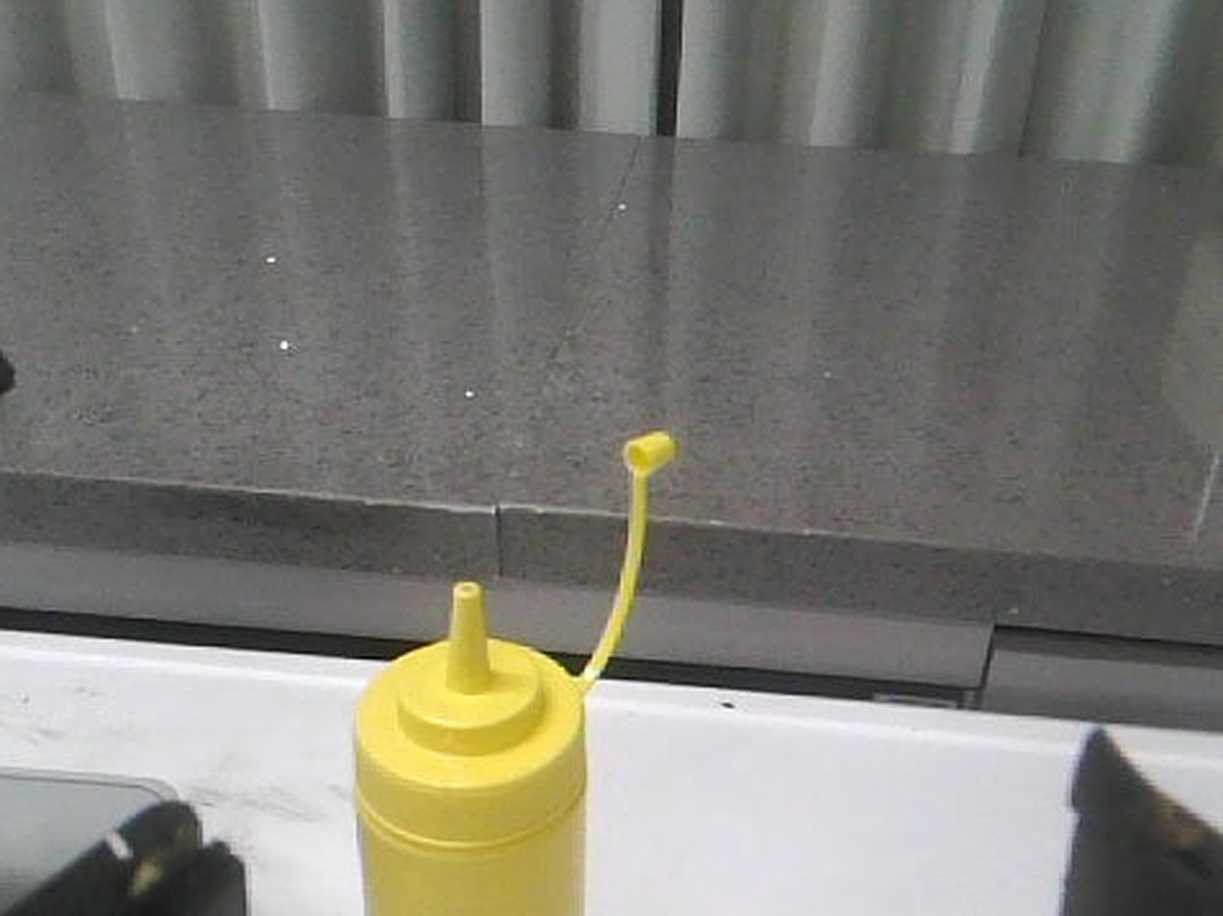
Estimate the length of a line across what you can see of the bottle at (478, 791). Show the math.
Real span: about 5.8 cm
Edges: (358, 774), (582, 807)
Apparent span = sqrt((582 - 358)^2 + (807 - 774)^2) = 226 px
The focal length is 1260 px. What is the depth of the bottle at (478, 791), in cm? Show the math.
Depth = focal length * real span / apparent span = 1260 * 5.8 / 226 = 32.3 cm
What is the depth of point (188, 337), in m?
0.705
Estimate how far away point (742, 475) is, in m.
0.587
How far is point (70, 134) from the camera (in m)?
1.057
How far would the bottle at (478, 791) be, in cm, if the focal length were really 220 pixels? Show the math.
Depth = focal length * real span / apparent span = 220 * 5.8 / 226 = 5.6 cm
